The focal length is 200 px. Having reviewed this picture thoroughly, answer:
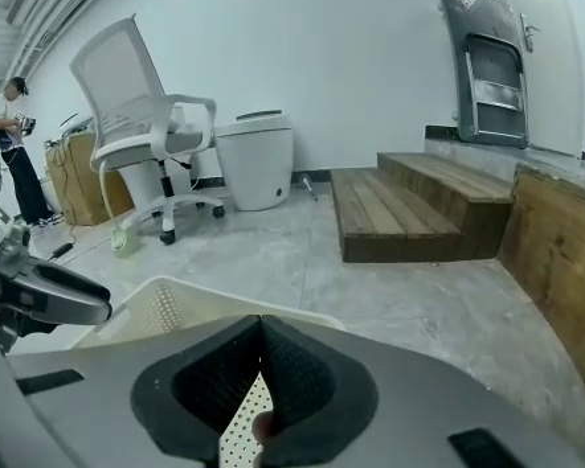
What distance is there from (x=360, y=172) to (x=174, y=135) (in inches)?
43.21

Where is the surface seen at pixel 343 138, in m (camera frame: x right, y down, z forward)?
(0.375, -0.669, 1.325)

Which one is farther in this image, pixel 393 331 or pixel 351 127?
pixel 351 127

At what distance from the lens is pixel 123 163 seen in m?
0.608

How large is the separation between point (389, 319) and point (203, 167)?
5.580 ft

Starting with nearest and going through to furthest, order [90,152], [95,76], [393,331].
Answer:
[393,331], [95,76], [90,152]

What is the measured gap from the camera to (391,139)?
1.289 metres

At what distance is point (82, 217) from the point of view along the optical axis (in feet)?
3.286

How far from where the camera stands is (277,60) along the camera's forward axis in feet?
3.610

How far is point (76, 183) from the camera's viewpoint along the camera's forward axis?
0.861m

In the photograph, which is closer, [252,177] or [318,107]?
[252,177]

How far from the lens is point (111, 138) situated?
604 millimetres

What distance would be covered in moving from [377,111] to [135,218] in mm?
1636

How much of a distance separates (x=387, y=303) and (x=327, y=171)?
1.180 m

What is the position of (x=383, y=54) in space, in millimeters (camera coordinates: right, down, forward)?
(657, -1171, 1015)

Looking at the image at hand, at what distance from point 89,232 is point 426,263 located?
178.7 centimetres

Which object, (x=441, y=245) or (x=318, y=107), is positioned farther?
(x=318, y=107)

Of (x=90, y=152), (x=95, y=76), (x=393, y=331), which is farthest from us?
(x=90, y=152)

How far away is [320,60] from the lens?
1.080 meters

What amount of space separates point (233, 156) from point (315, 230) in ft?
1.656

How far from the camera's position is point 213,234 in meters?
0.825

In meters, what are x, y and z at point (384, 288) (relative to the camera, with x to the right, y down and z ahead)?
(0.237, 0.141, 0.498)

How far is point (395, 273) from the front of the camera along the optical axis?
54.6 centimetres
